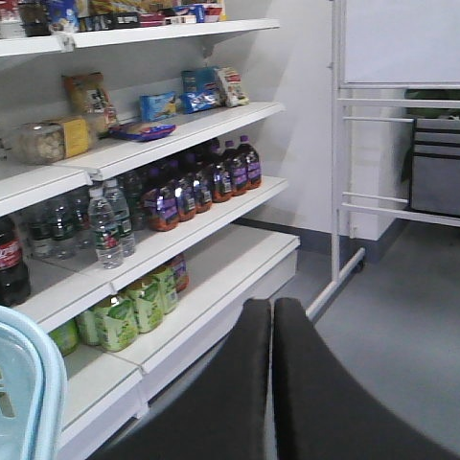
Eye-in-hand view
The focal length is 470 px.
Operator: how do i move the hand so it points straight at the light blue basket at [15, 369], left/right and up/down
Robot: left: 0.144 m / down: 0.109 m
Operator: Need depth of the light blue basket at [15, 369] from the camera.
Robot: 0.274 m
